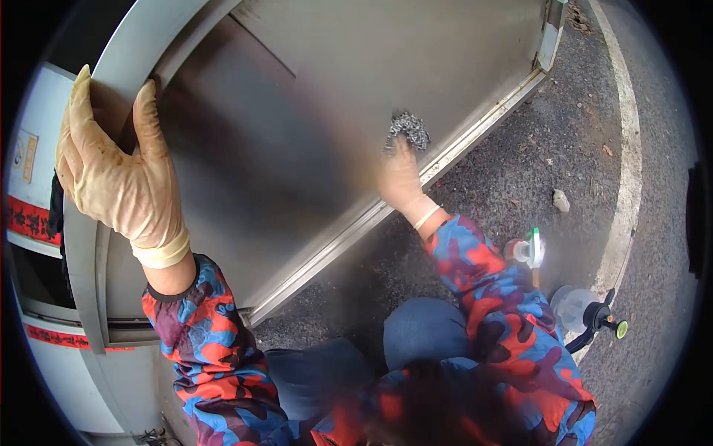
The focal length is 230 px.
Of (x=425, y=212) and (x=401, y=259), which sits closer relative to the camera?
(x=425, y=212)

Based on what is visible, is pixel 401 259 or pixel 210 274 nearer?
pixel 210 274

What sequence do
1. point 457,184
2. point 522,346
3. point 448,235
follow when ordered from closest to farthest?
1. point 522,346
2. point 448,235
3. point 457,184

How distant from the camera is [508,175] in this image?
0.64 meters

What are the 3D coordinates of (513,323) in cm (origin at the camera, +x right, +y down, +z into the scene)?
(17.9, 11.6, 19.3)

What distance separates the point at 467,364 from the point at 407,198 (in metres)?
0.28

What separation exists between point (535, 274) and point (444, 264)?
19.31 inches

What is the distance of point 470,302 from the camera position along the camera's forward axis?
0.964 ft

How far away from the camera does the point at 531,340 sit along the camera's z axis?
15.7 cm

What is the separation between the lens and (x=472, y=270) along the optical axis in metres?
0.32

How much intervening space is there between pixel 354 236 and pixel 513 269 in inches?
16.16

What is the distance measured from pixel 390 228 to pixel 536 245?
48.2 centimetres

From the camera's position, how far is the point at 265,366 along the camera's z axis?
26.8 centimetres

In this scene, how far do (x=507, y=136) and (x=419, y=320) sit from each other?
73.8cm

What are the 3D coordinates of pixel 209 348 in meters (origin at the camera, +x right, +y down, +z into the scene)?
(-0.160, 0.139, 0.181)

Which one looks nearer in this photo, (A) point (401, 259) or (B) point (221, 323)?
(B) point (221, 323)

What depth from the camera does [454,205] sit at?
2.300 ft

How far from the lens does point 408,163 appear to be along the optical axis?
0.37 meters

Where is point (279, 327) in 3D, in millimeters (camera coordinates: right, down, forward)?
(-346, 477, 900)

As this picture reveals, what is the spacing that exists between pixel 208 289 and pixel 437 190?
71.3 centimetres

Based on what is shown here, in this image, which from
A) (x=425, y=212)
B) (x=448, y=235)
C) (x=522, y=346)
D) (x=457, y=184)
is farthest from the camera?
(x=457, y=184)

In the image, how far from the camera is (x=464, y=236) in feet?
1.15

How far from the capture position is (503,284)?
0.26 m
